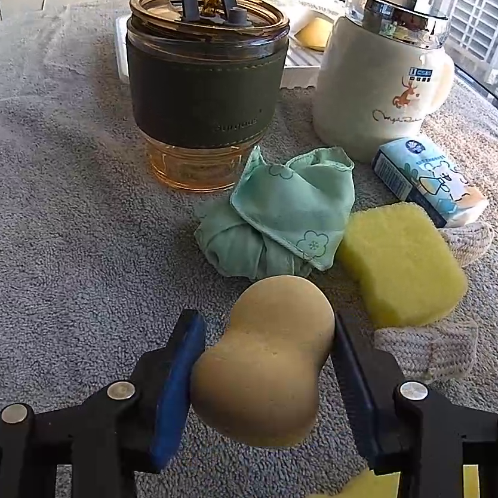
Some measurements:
What's the camera's distance to the cream knitted cloth at (430,353) (cm)? Format: JSON
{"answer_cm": 15.0}
Work out whether the tan peanut-shaped sponge at (269,359) or the crumpled mint-green cloth at (286,219) is the more distant one. Format: JSON
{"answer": "crumpled mint-green cloth"}
Hey, how wide's the tan peanut-shaped sponge at (269,359) (cm)? Format: JSON
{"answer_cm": 3.2}
What is the depth value of the yellow block sponge at (400,273) (cm)? Format: JSON
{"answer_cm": 17.3}
